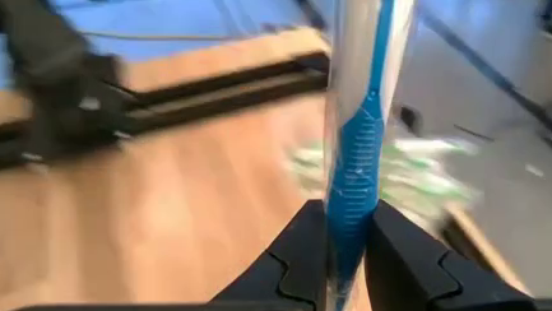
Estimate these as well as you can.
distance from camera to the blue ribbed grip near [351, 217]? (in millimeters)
88 millimeters
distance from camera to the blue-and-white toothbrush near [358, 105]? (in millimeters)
81 millimeters
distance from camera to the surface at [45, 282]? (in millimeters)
438 millimeters
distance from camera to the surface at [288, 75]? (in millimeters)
645 millimeters
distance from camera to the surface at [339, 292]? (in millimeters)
94 millimeters
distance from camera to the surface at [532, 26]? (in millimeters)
2372 millimeters
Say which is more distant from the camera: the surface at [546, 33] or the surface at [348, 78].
the surface at [546, 33]
